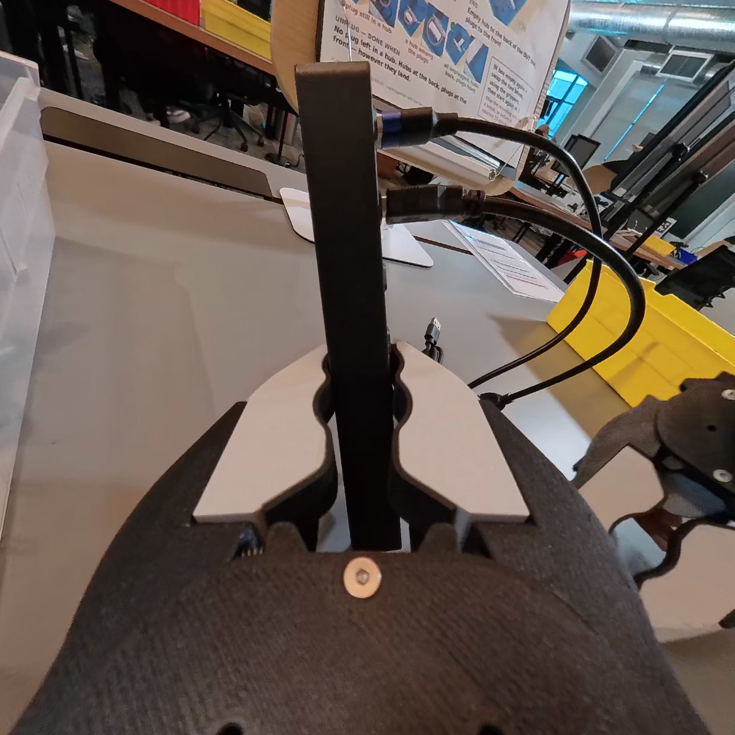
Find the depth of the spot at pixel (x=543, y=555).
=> Roughly 57 mm.
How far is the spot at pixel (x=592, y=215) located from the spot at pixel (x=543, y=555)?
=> Roughly 161 mm.
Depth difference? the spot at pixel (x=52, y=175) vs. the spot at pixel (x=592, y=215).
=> Roughly 137 mm.
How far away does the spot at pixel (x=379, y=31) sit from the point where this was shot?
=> Roughly 278 mm.
